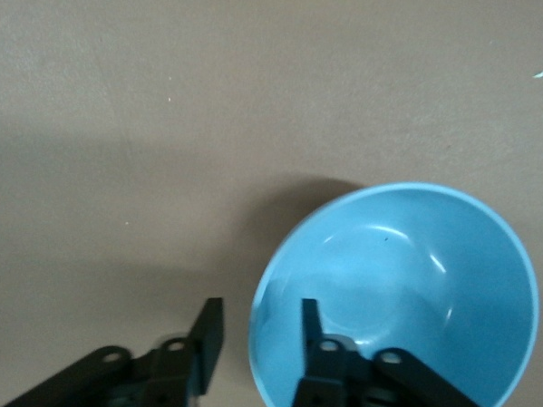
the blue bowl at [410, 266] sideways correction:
Right by 3.1in.
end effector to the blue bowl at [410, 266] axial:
1.1in.
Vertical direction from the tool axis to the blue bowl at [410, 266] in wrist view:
Up.
